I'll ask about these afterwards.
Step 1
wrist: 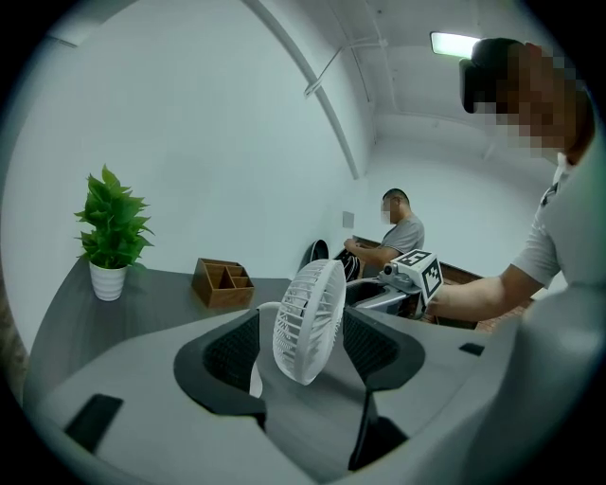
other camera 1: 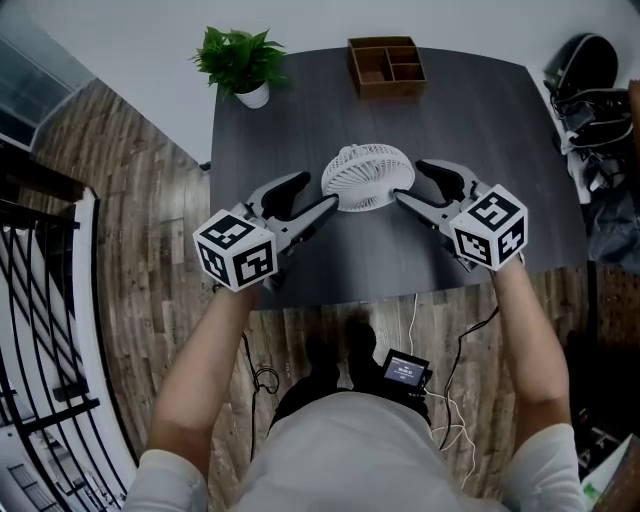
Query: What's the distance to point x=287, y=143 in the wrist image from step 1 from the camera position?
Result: Roughly 76 centimetres.
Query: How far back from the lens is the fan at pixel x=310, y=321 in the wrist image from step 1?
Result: Roughly 10 centimetres.
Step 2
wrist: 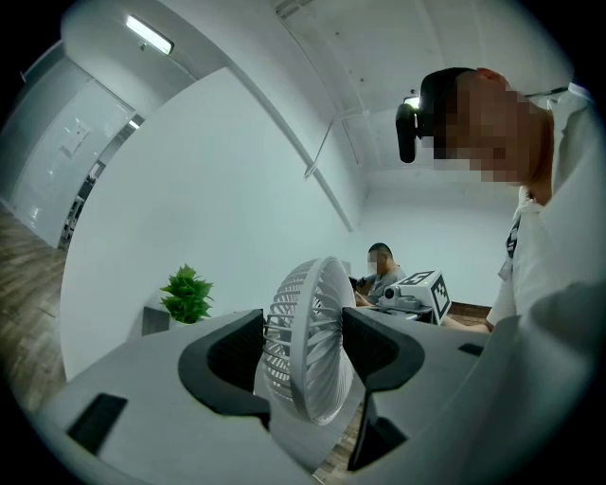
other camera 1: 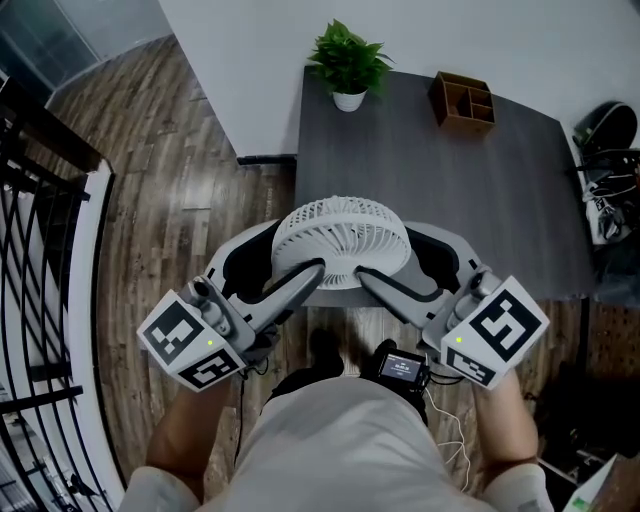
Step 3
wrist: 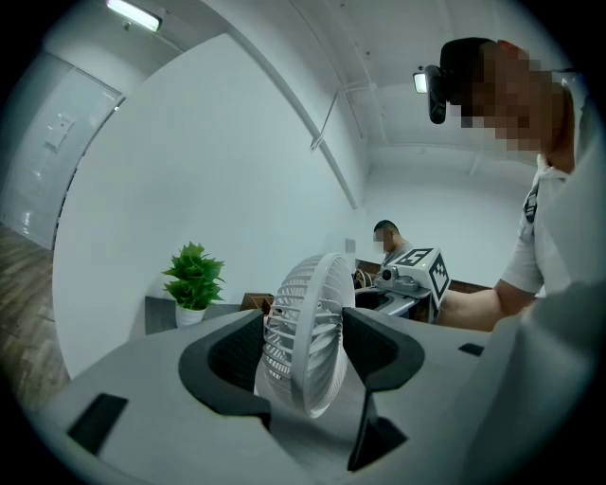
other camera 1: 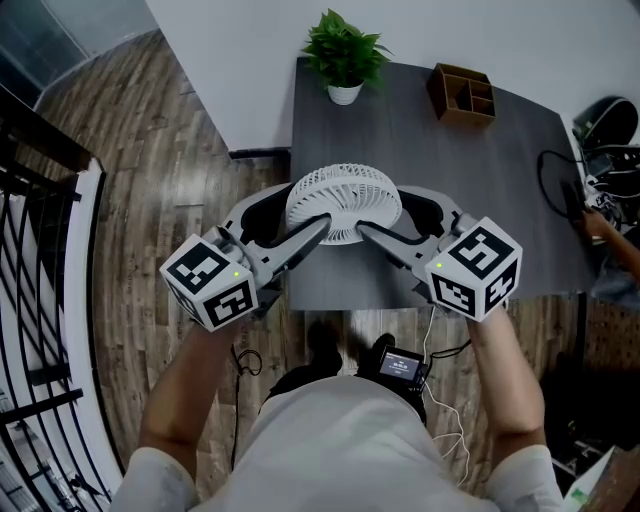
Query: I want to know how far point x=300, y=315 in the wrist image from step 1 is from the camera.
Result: Roughly 10 centimetres.
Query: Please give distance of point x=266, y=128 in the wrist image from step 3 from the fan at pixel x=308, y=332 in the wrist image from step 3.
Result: Roughly 99 centimetres.
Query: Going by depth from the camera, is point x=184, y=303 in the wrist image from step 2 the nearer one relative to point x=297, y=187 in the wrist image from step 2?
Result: Yes.
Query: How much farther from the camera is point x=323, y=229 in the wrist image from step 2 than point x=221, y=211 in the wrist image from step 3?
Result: 92 centimetres.
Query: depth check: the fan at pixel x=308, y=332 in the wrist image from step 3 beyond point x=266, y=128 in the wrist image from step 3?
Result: No.
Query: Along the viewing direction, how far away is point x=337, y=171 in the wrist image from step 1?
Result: Roughly 134 centimetres.
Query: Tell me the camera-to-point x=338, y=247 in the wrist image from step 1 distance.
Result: Roughly 192 centimetres.
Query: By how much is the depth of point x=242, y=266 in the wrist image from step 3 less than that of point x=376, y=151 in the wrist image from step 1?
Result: 110 centimetres.
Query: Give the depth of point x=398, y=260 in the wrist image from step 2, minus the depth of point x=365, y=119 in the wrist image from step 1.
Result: 40 centimetres.
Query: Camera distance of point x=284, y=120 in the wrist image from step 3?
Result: Roughly 79 centimetres.
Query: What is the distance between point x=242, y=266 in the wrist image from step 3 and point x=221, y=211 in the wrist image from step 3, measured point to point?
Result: Roughly 32 centimetres.
